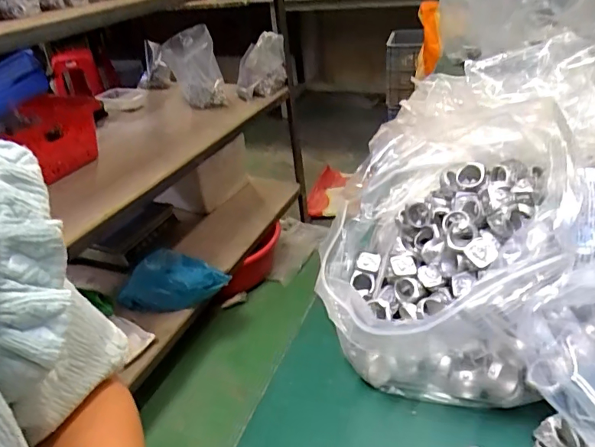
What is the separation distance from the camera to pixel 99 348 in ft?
1.048

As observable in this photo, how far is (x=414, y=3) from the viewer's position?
6.467ft

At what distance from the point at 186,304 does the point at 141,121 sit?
69.5 cm

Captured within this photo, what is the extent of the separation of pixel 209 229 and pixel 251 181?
0.288 metres

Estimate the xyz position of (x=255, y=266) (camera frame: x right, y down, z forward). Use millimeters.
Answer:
(-147, 149, 1651)

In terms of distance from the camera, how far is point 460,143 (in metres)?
0.464

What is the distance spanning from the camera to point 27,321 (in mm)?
226

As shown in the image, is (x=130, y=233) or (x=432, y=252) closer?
(x=432, y=252)

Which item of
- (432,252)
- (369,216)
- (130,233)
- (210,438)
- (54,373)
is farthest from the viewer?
(130,233)

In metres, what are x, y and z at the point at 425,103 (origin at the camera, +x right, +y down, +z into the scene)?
(0.190, -0.178, 0.713)

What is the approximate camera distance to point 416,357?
37.6 centimetres

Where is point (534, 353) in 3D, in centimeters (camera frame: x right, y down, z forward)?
(17.0, 9.3, 34.4)

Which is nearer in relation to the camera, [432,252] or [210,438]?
[432,252]

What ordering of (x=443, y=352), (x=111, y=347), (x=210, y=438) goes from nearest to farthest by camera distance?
(x=111, y=347), (x=443, y=352), (x=210, y=438)

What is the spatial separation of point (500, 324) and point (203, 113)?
4.460 ft

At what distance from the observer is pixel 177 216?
1.720 metres

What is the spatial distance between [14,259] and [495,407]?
33.1 centimetres

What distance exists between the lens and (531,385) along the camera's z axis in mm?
342

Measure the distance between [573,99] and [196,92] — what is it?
1.260 m

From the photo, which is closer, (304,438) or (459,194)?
(304,438)

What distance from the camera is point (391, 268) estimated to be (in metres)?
0.428

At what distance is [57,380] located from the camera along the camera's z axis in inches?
11.14

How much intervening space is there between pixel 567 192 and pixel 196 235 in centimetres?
140.3
